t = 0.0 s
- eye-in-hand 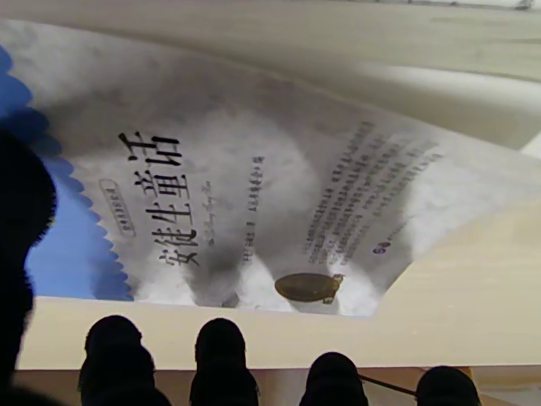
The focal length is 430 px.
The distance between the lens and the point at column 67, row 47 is 3.3in.
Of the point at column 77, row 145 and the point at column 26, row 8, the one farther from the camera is the point at column 77, row 145.
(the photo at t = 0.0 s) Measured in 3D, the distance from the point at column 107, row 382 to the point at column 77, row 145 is 2.4in.
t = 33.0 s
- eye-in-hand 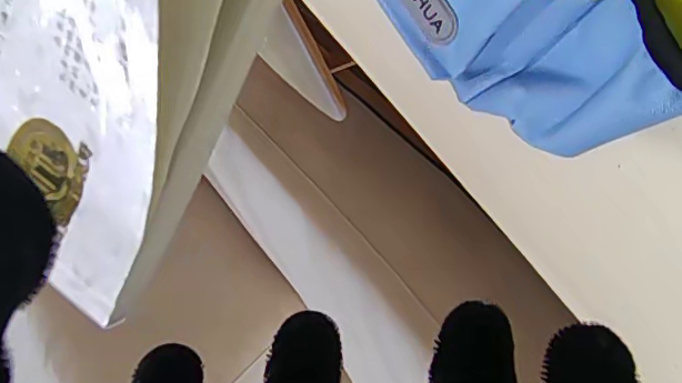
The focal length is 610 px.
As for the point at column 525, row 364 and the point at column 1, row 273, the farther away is the point at column 525, row 364.
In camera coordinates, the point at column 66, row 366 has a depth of 19.4in.
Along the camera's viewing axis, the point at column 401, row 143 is 24.1in out.
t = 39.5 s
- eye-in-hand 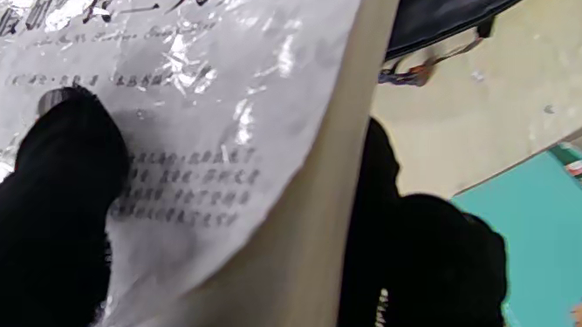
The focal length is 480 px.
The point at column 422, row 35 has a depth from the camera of 12.2in.
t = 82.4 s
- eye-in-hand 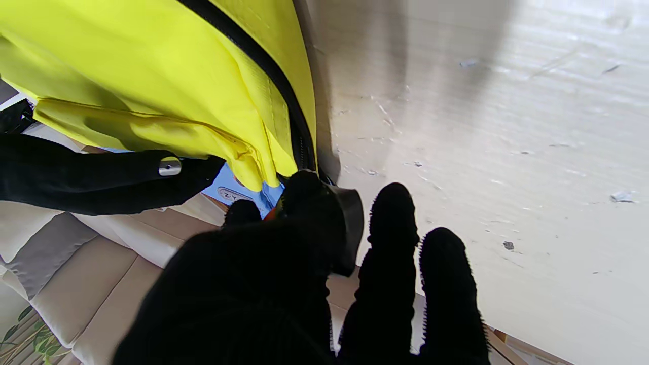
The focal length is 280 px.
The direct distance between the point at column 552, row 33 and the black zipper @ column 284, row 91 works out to 4.6in.
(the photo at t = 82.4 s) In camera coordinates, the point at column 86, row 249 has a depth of 27.1in.
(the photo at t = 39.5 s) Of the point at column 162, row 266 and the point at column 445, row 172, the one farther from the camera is the point at column 445, row 172.
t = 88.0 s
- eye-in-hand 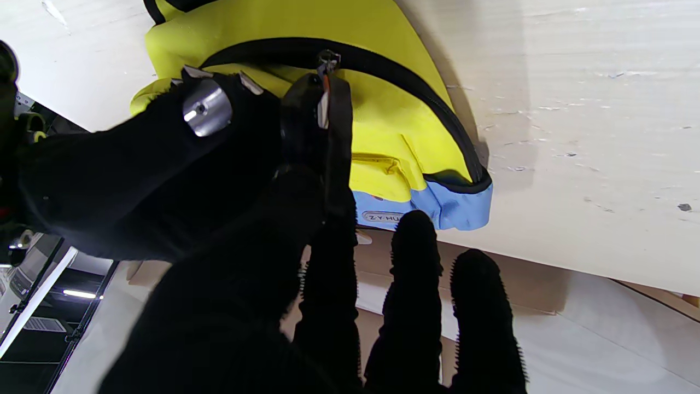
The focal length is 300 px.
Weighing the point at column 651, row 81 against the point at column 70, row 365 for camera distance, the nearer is the point at column 651, row 81.
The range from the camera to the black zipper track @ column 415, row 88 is 6.8in.
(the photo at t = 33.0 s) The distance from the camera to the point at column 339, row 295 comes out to 20.9in.
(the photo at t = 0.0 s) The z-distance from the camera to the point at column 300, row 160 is 4.5in.
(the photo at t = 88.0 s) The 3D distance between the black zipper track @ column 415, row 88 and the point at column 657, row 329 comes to 24.3in.
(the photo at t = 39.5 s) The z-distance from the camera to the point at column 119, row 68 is 4.5in.
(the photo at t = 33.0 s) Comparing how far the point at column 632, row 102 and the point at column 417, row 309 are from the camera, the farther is the point at column 417, row 309.
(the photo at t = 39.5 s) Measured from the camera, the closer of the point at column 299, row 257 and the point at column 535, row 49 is the point at column 299, row 257.
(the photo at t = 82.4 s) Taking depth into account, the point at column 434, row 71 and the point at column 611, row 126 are 3.2in apart.
